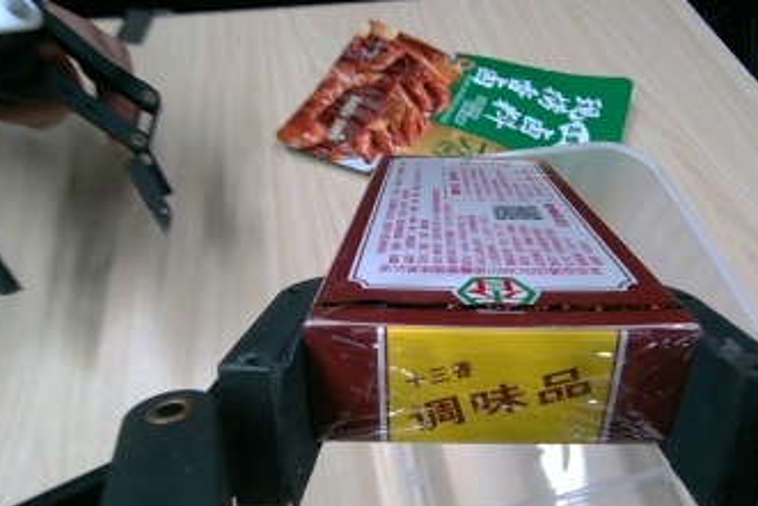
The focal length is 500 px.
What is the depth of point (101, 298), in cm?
28.1
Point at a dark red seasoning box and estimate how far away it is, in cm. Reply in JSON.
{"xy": [498, 333], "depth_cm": 7.2}
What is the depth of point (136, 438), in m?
0.059
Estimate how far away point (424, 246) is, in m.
0.095
